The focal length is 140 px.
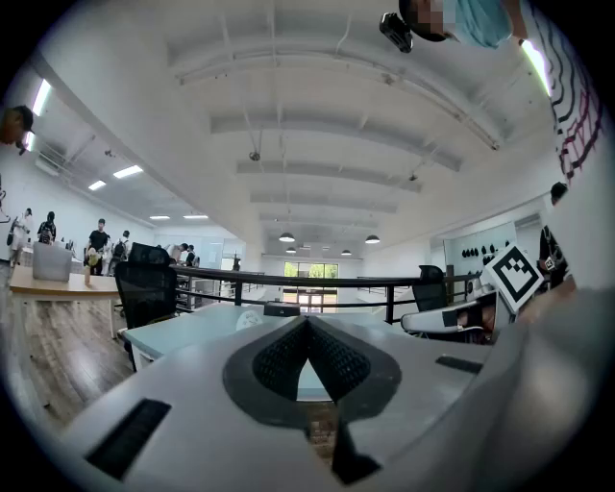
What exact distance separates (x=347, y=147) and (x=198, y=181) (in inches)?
128.58

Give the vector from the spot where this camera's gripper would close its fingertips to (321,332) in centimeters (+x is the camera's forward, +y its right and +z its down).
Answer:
(-2.0, 0.2, 0.6)

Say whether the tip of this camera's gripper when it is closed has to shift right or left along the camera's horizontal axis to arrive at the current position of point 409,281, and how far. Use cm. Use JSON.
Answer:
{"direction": "right", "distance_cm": 106.0}

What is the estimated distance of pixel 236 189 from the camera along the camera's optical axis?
3.999 metres

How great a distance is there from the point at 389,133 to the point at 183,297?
5.604 meters

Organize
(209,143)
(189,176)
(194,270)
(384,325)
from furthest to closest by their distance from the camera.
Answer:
(209,143) > (189,176) > (194,270) > (384,325)

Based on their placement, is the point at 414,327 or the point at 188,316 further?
the point at 188,316

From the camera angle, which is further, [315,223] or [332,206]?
[315,223]

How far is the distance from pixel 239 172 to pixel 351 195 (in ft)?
11.822

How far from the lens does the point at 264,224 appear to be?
20.649 feet

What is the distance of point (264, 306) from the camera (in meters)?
0.929

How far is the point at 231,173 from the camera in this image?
349.5cm

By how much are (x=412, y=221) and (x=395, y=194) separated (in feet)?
4.095

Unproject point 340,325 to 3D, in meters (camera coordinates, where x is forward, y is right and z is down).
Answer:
(0.095, 0.024, 0.056)

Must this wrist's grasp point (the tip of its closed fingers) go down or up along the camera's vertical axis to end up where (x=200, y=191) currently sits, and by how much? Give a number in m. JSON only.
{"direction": "up", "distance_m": 1.132}

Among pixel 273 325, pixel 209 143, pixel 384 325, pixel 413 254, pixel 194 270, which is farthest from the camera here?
pixel 413 254

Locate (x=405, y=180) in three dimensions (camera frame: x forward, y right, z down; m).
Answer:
(3.655, 2.939, -1.974)

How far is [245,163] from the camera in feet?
11.555

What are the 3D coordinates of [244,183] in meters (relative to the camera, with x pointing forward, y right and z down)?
(4.205, -1.965, -2.002)

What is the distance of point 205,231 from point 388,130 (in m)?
6.511

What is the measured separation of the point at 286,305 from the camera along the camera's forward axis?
978 millimetres

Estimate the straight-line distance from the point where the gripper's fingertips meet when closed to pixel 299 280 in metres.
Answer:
1.152

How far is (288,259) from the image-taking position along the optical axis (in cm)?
633.6

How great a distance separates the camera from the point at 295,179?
13.408 ft

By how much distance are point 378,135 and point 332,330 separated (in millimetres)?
3619

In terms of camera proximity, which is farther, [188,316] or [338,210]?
[338,210]

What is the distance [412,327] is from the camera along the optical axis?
153mm
